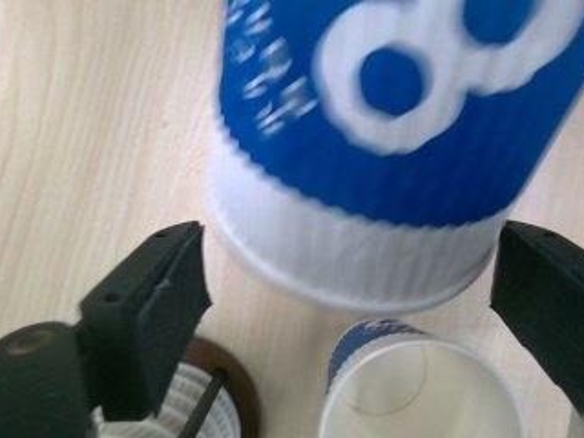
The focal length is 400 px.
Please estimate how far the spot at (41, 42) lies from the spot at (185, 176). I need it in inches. ~4.7 in
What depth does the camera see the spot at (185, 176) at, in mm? ~242 mm
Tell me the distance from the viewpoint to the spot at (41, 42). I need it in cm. ~24.6 cm
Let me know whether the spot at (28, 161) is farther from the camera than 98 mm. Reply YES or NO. YES
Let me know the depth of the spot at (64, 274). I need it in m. ~0.241 m
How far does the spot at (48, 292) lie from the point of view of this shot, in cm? ~24.1 cm
